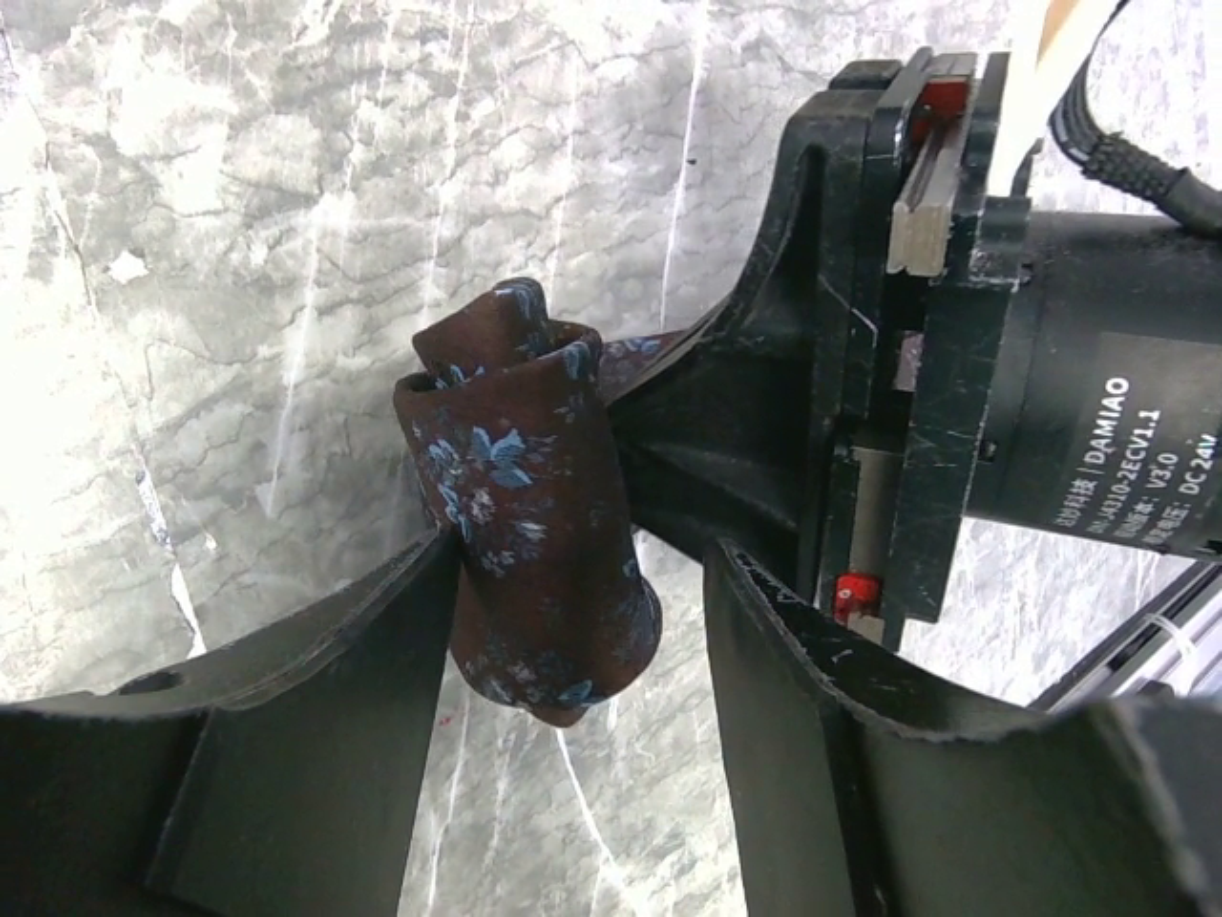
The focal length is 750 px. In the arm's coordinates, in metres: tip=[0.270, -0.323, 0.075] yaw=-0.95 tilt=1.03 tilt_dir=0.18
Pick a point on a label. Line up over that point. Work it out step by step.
Label: pixel (1138, 482)
Spot straight below the gripper: (456, 530)
Offset right in the picture ≈ 0.049 m
Offset up in the picture ≈ 0.015 m
Picture right, in the arm's axes = (cos(yaw), sin(yaw)) = (cos(-0.95), sin(-0.95)) = (0.582, -0.813)
Picture up, in the arm's axes = (-sin(yaw), cos(yaw)) = (0.813, 0.582)
Move = offset right × picture right + offset up × picture up = 0.049 × (0.582, -0.813) + 0.015 × (0.813, 0.582) = (0.041, -0.031) m
New position = tip + move = (0.270, -0.323) + (0.041, -0.031) = (0.311, -0.354) m
Length of the move = √(0.041² + (-0.031)²) = 0.051 m
Lined up before the move (within 0.02 m)? 0.051 ≥ 0.02, so no
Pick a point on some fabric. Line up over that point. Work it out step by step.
Fabric: pixel (503, 415)
Spot straight below the gripper: (456, 530)
Offset right in the picture ≈ -0.022 m (as if seen from straight overhead; perspective puts the point's pixel right of the landing spot)
Offset up in the picture ≈ 0.026 m
Picture right, in the arm's axes = (cos(yaw), sin(yaw)) = (cos(-0.95), sin(-0.95)) = (0.582, -0.813)
Picture up, in the arm's axes = (-sin(yaw), cos(yaw)) = (0.813, 0.582)
Move = offset right × picture right + offset up × picture up = -0.022 × (0.582, -0.813) + 0.026 × (0.813, 0.582) = (0.008, 0.033) m
New position = tip + move = (0.270, -0.323) + (0.008, 0.033) = (0.278, -0.290) m
Length of the move = √(0.008² + 0.033²) = 0.034 m
Lined up before the move (within 0.02 m)? 0.034 ≥ 0.02, so no
